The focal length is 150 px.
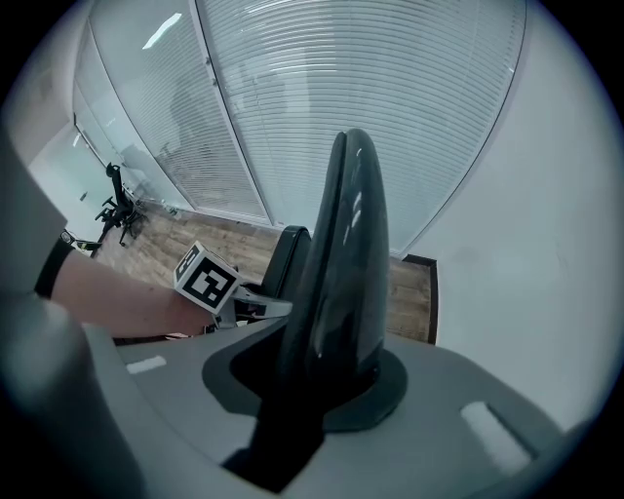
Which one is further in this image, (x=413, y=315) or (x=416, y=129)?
(x=413, y=315)

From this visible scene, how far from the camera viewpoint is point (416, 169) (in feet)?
1.73

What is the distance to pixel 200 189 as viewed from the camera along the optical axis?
113.6cm

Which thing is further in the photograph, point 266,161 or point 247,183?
point 247,183

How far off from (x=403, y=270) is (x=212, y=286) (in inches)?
49.16

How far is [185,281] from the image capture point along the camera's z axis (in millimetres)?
151

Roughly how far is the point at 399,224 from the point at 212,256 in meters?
0.96

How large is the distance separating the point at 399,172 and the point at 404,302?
2.892 feet

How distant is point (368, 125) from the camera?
1.492 feet

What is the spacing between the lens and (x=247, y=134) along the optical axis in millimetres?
613

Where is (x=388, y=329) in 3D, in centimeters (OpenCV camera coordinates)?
(52.8, 57.1, 86.4)

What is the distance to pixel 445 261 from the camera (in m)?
0.87

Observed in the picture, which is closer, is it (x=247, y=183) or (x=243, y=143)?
(x=243, y=143)

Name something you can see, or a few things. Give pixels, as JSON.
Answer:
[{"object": "office chair", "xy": [117, 210]}, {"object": "bare forearm", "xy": [117, 293]}]

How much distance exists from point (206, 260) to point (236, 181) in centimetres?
100.4

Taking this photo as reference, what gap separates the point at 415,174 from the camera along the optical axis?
1.798 feet

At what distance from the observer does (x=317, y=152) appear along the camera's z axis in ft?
2.05

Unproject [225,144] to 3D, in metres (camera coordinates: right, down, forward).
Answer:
(-0.503, -0.600, 0.691)
